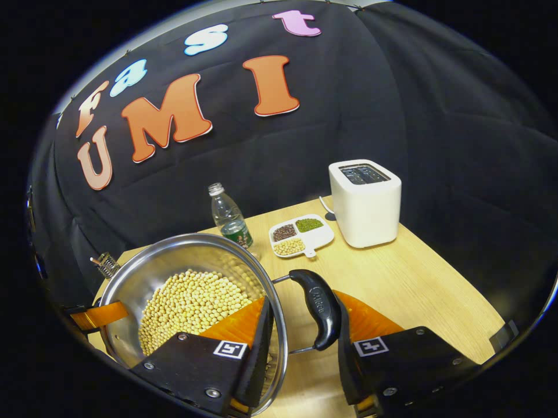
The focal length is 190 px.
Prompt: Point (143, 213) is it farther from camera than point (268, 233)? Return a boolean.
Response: true

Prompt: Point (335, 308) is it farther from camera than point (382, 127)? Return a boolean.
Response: false

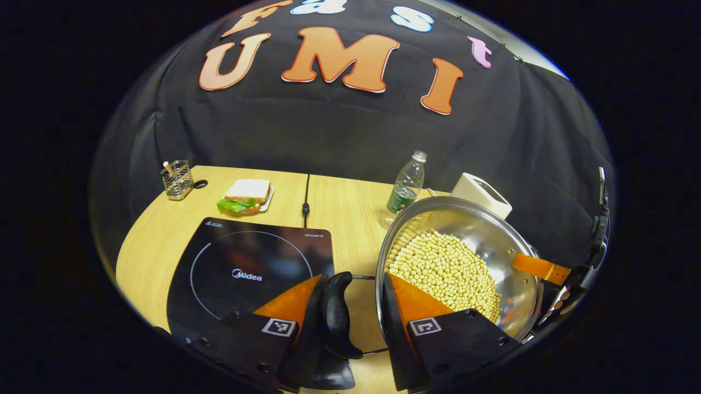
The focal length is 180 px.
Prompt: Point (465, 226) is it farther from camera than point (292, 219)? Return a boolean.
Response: false

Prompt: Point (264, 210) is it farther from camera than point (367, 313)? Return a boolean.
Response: true

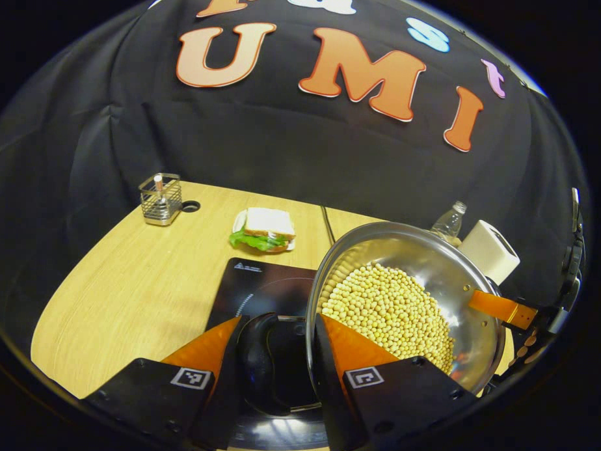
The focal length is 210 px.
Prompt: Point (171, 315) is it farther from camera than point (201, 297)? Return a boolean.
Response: false

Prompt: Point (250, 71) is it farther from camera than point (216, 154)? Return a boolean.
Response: false

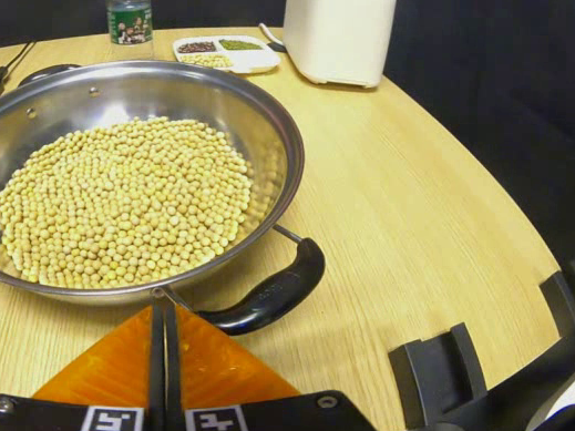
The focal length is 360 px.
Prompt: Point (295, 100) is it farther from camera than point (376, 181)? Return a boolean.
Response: true

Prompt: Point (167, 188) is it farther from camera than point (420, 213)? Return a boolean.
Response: false

